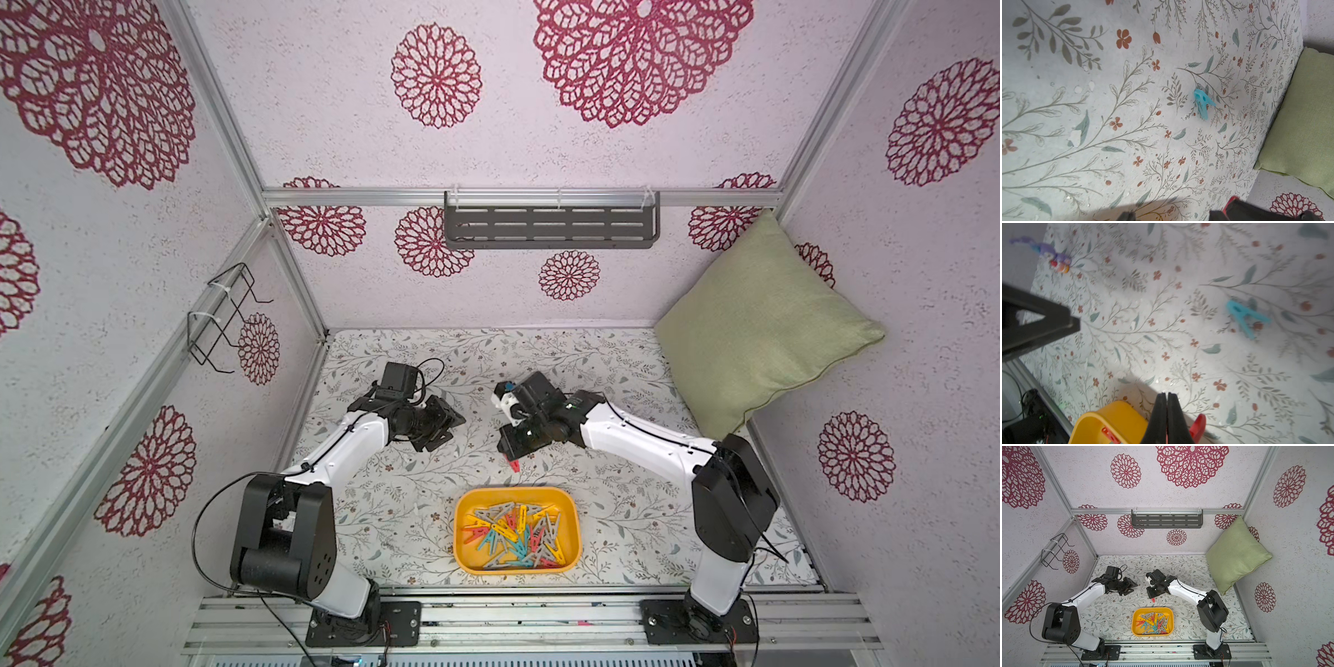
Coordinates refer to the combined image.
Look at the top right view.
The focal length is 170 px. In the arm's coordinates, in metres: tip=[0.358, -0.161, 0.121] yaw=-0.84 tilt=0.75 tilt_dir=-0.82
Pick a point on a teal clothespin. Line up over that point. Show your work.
Teal clothespin: at (1201, 103)
Going straight down, the gripper lands at: (1096, 136)
Error right in the picture ≈ 0.157 m
Error up in the picture ≈ -0.005 m (as if seen from straight overhead; perspective puts the point's pixel above the landing spot)
Picture right, in the arm's axes = (cos(yaw), sin(yaw)) = (cos(-0.84), sin(-0.84)) = (0.667, -0.745)
Picture up, in the arm's axes = (-sin(yaw), cos(yaw)) = (0.745, 0.667)
Move = error right * picture right + error up * picture up = 0.157 * (0.667, -0.745) + (-0.005) * (0.745, 0.667) = (0.101, -0.120) m
Goal = tip + move = (0.358, -0.161) + (0.101, -0.120) = (0.459, -0.281) m
Length of the move = sqrt(0.101^2 + (-0.120)^2) = 0.157 m
Lined up to begin with (within 0.02 m)? 0.157 >= 0.02, so no
